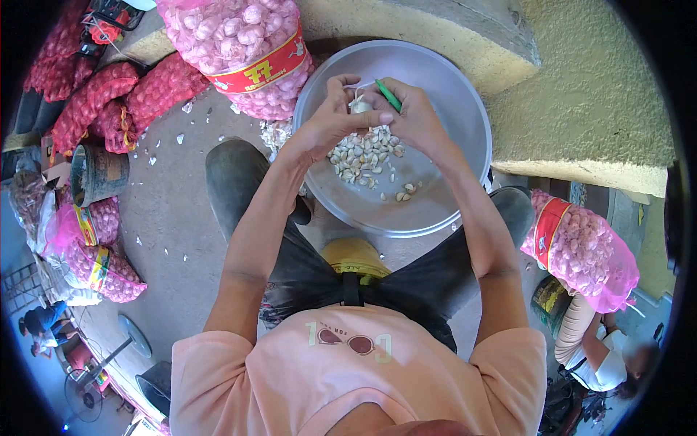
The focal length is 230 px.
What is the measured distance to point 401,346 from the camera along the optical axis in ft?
0.67

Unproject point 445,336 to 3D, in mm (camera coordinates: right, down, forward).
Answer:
(211, 237, 370)

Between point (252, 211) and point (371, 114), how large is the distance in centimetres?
19.5

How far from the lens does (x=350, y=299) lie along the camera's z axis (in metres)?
0.35

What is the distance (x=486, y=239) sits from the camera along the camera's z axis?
26.4 centimetres

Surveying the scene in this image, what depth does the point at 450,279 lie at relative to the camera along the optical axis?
36.1 centimetres

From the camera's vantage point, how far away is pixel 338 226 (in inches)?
31.36

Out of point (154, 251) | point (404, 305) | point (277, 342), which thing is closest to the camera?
point (277, 342)

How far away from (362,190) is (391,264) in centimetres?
30.2

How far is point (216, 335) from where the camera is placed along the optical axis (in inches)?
7.44

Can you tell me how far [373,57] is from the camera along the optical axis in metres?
0.55

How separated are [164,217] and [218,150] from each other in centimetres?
81.2

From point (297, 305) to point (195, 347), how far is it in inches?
10.18

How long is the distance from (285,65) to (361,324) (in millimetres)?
538

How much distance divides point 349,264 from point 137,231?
3.774 ft

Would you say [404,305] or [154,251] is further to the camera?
[154,251]

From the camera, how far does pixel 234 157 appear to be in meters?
0.31

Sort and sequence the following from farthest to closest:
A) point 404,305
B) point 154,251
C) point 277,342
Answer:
1. point 154,251
2. point 404,305
3. point 277,342

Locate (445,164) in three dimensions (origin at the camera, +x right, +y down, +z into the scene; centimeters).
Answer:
(13.4, -6.8, 25.7)

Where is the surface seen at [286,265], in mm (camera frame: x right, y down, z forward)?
(-95, 82, 382)

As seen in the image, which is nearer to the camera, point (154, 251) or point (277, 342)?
point (277, 342)

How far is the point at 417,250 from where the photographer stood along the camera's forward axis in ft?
2.71
